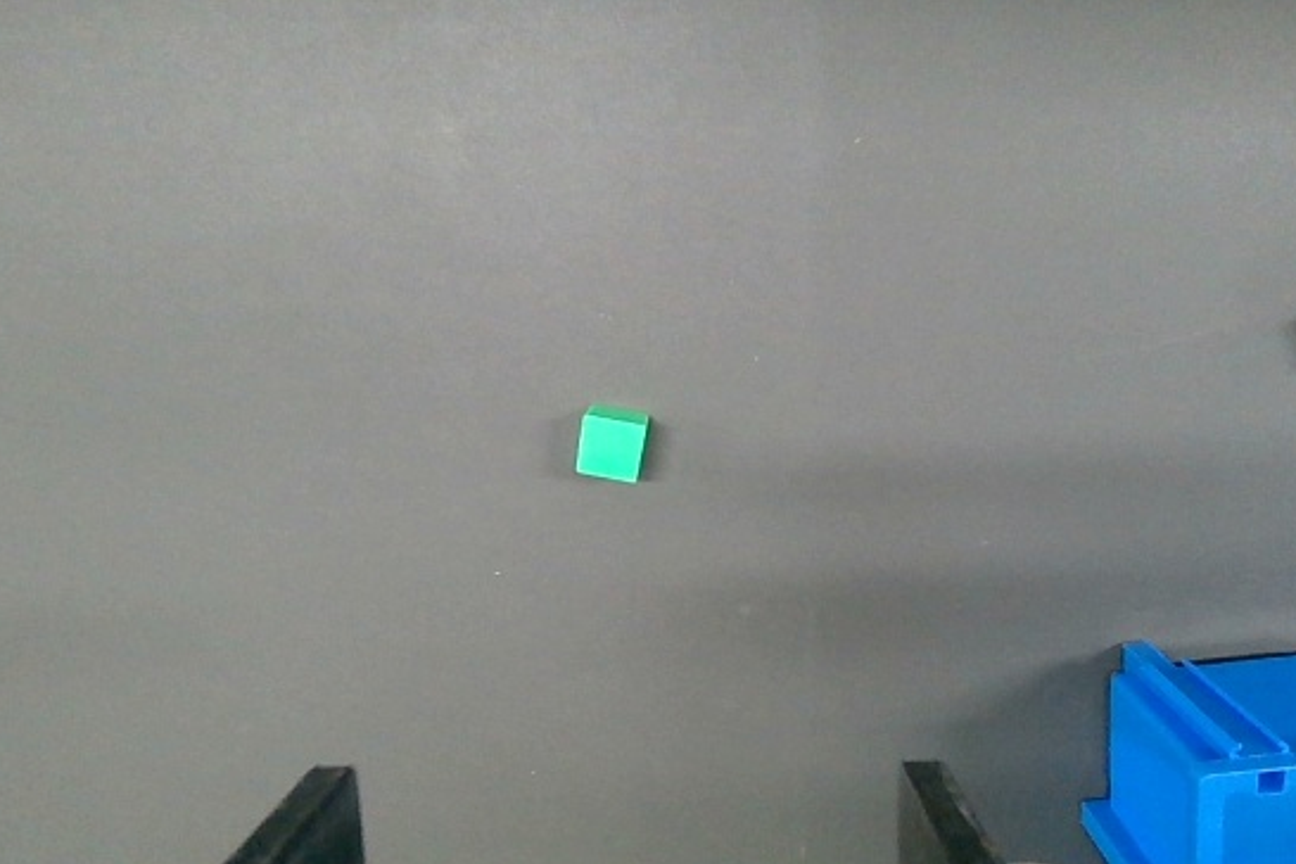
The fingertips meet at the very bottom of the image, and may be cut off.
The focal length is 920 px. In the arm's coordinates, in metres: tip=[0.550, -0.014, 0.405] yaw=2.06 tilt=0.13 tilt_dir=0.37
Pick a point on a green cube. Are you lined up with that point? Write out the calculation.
Green cube: pixel (613, 437)
Spot straight below the gripper: (684, 433)
Offset right in the picture ≈ -0.041 m
Offset up in the picture ≈ 0.004 m
Picture right, in the arm's axes = (cos(yaw), sin(yaw)) = (cos(2.06), sin(2.06)) = (-0.470, 0.883)
Picture up, in the arm's axes = (-sin(yaw), cos(yaw)) = (-0.883, -0.470)
Move = offset right * picture right + offset up * picture up = -0.041 * (-0.470, 0.883) + 0.004 * (-0.883, -0.470) = (0.016, -0.038) m
Goal = tip + move = (0.550, -0.014) + (0.016, -0.038) = (0.566, -0.052) m
Length of the move = sqrt(0.016^2 + (-0.038)^2) = 0.041 m
Lined up (within 0.02 m)? 0.041 >= 0.02, so no
